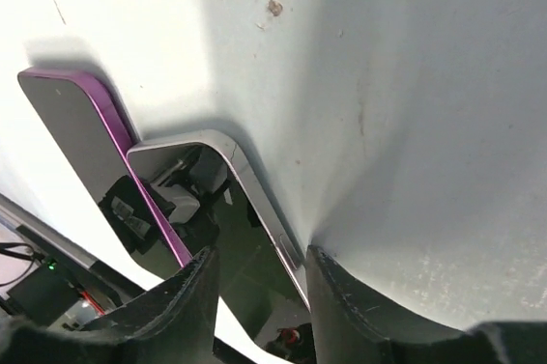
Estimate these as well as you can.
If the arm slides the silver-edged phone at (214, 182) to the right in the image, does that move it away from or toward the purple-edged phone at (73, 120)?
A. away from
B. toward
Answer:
A
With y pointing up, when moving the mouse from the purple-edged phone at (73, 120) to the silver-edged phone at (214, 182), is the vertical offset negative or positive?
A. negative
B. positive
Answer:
A
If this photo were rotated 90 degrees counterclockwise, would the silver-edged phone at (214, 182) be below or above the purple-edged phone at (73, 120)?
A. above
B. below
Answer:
A
